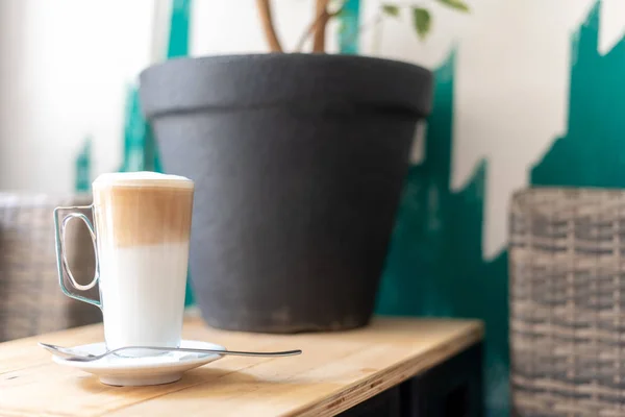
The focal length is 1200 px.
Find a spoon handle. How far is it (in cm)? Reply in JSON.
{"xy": [210, 350], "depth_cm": 101.5}
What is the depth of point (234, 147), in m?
1.26
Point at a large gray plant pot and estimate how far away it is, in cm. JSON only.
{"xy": [289, 179], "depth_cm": 126.3}
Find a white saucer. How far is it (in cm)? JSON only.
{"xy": [142, 365], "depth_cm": 95.9}
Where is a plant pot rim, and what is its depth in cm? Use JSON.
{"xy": [285, 84], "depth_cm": 124.4}
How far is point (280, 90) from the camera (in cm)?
124.4
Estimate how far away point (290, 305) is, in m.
1.28
